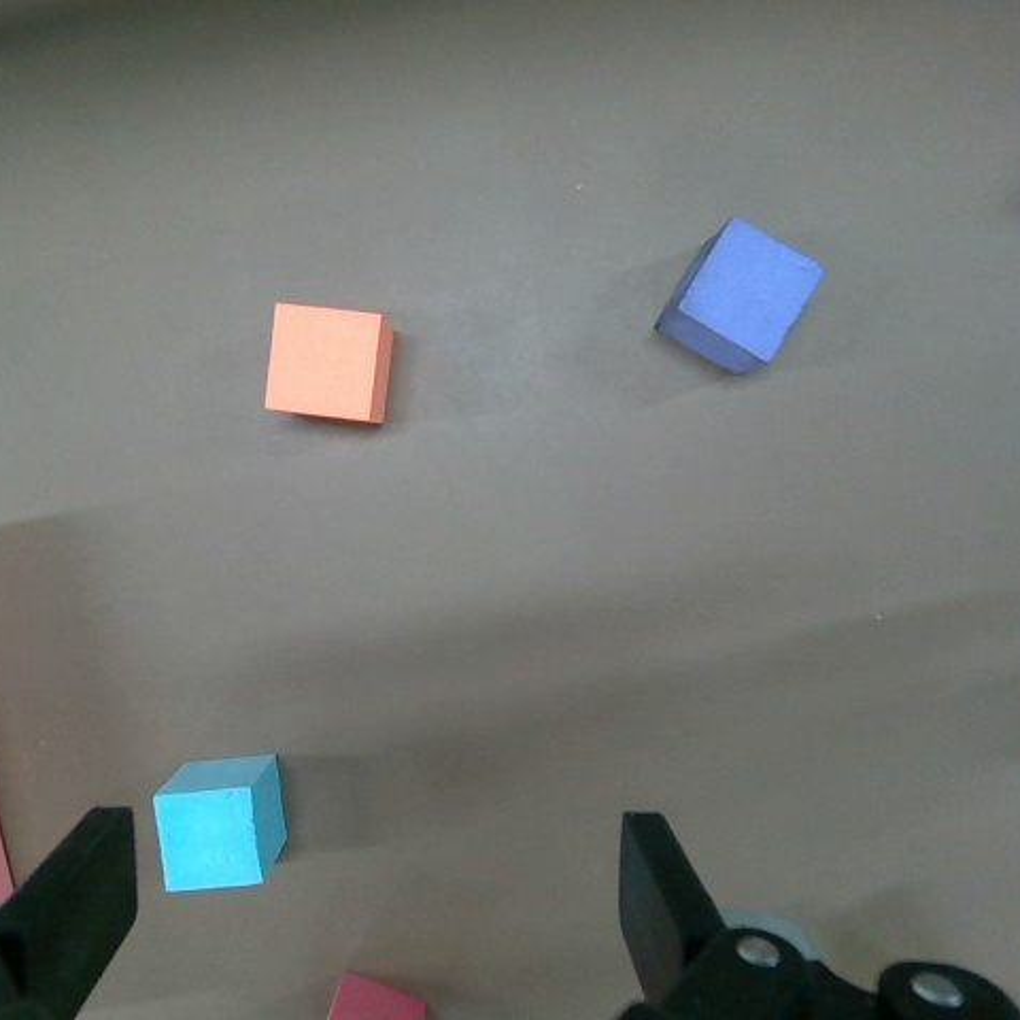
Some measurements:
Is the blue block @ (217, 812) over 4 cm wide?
yes
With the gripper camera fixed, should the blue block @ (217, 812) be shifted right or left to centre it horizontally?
right
